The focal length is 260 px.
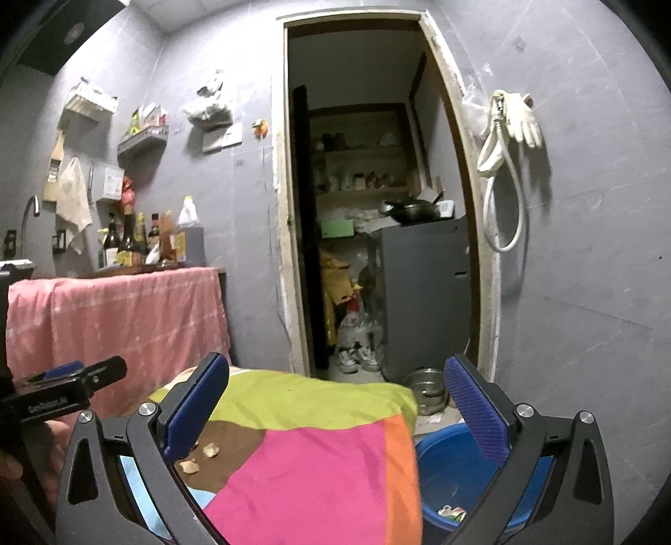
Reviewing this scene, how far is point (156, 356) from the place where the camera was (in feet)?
1.52

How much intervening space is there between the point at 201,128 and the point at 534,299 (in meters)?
1.40

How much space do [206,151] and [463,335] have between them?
1448 mm

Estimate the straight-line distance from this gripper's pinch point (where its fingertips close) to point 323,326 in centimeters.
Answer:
149.7

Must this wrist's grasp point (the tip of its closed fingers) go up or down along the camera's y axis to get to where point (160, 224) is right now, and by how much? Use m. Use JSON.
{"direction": "up", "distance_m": 0.219}

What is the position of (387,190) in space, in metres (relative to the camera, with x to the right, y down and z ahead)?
(0.456, -0.738, 2.037)

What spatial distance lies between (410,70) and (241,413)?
2.20 metres

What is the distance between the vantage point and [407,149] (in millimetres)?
1934

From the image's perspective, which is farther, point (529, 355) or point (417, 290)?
point (417, 290)

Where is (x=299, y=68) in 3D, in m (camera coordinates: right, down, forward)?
(-0.231, -1.457, 1.330)

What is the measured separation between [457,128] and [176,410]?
3.704 feet

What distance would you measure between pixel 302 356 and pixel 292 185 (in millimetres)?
617

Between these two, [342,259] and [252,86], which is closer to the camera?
[252,86]

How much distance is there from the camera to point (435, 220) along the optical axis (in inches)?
49.45

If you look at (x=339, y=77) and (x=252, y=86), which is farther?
(x=339, y=77)

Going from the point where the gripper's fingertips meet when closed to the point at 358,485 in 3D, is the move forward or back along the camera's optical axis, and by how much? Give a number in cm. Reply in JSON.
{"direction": "forward", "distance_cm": 7.3}

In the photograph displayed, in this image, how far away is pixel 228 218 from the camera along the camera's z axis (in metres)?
0.85

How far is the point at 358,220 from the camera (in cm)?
203.4

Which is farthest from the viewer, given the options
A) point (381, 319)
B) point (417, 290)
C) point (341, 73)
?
point (341, 73)

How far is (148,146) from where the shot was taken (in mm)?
814

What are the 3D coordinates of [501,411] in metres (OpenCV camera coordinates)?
(0.057, 0.044, 0.064)

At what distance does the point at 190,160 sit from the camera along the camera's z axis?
842 mm

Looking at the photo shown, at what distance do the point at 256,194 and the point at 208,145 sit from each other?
31.7cm

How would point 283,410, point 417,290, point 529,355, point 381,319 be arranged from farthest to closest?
1. point 381,319
2. point 417,290
3. point 529,355
4. point 283,410

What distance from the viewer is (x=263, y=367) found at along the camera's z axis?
888 millimetres

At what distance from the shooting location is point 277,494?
7.69 inches

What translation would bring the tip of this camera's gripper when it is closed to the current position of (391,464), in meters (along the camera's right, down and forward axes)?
(0.062, 0.163, 0.092)
